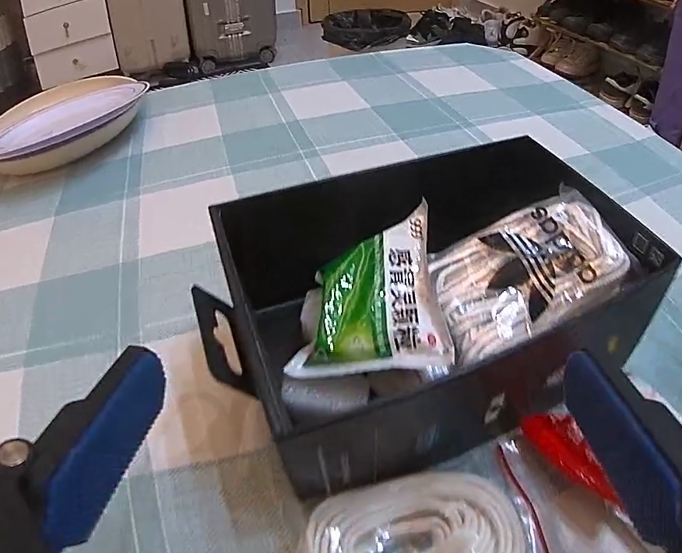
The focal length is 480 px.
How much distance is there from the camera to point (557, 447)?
0.175 m

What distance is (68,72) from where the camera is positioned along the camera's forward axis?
153.5 cm

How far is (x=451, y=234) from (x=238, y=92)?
0.332 meters

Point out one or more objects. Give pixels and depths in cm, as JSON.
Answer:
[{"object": "bagged white coil", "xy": [416, 550], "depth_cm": 14.9}, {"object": "black box", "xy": [478, 410], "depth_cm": 16.5}, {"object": "green-and-white packet", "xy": [377, 309], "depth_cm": 19.3}]

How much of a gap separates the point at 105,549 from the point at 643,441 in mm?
198

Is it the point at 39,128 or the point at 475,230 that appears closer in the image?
the point at 475,230

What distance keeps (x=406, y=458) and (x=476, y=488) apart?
31 millimetres

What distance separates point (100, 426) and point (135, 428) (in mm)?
16

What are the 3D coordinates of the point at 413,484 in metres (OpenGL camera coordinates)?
(0.026, -0.080, -0.170)

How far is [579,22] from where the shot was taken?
4.437 feet

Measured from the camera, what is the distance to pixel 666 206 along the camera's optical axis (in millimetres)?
312

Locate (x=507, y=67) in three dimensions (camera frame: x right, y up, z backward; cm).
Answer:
(20.8, 25.7, -52.7)

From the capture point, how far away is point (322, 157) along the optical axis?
37.7cm

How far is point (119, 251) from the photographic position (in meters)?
0.299

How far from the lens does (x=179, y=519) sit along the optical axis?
175 millimetres

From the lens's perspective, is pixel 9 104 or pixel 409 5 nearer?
pixel 9 104

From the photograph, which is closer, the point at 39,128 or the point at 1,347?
the point at 1,347

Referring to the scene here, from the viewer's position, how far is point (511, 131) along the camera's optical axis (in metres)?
0.401
